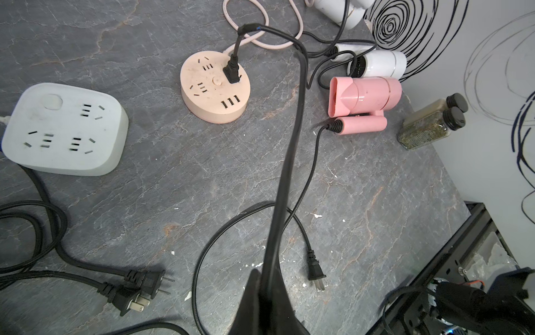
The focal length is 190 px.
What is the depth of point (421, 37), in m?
0.491
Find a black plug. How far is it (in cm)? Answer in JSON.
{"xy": [231, 71], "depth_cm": 29.0}
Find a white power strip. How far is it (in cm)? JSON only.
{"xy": [63, 129], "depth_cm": 21.5}
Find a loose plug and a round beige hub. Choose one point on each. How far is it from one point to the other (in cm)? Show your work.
Loose plug: at (316, 273), depth ≈ 28.0 cm
Round beige hub: at (214, 90), depth ≈ 29.2 cm
Gap in the image plane ≈ 30.3 cm
Depth gap = 29.2 - 28.0 = 1.2 cm
Straight-line distance = sqrt(gap in the image plane^2 + depth gap^2) = sqrt(30.3^2 + 1.2^2) = 30.3 cm
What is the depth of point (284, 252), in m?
0.292
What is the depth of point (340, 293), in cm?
30.6
